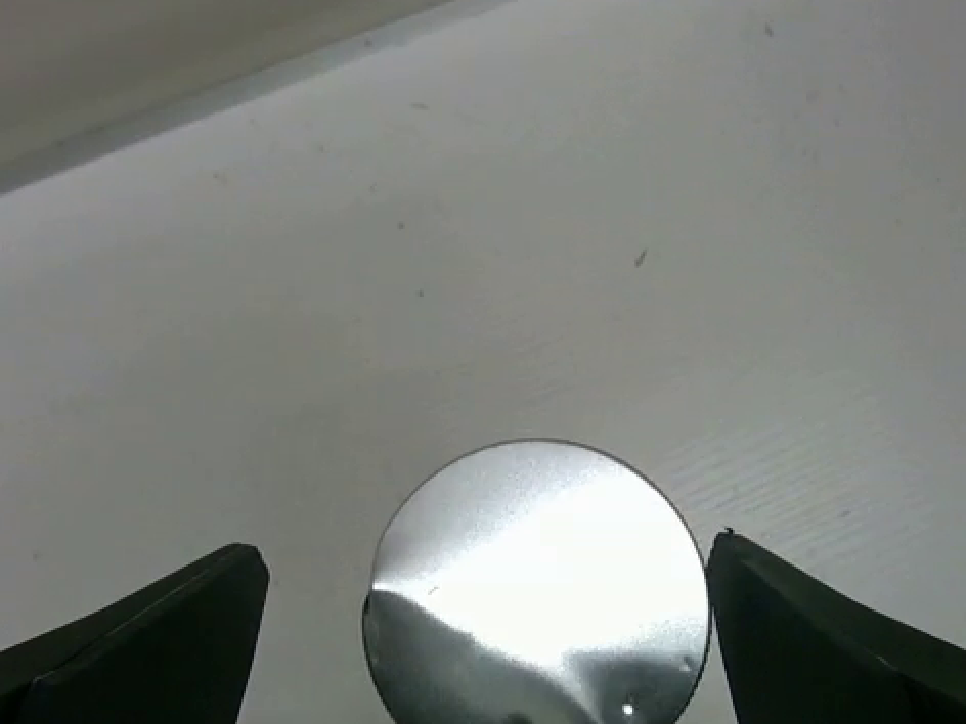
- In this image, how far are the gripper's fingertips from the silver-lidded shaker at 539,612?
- I'd put it at 0.9 inches.
